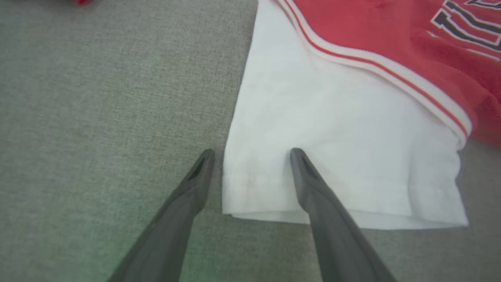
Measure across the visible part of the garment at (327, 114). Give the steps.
True size ≈ 13.6 cm
Edges: (235, 107), (445, 124)
Size in pixels = sqrt((445 - 235)^2 + (124 - 107)^2) = 211 px
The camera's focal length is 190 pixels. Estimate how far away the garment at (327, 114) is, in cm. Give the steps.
Depth = focal length * true size / size in pixels = 190 * 13.6 / 211 = 12.2 cm
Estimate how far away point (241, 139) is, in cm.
11.0
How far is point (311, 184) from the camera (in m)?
0.084
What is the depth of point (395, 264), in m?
0.102
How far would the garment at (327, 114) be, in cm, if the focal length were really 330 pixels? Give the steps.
Depth = focal length * true size / size in pixels = 330 * 13.6 / 211 = 21.3 cm
